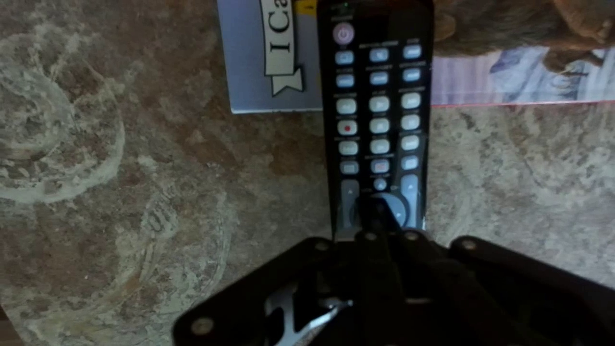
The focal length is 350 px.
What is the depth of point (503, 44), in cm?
16.4
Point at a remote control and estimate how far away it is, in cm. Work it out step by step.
Position in the image: (375, 31)
Edge pixels: (324, 120), (428, 120)
Apparent span = 428 - 324 = 104 px
Real span: about 4.5 cm
Depth = focal length * real span / apparent span = 350 * 4.5 / 104 = 15.1 cm
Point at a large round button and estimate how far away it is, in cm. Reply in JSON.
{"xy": [342, 30], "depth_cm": 14.0}
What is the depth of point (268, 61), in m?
0.17
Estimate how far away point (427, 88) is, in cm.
14.6
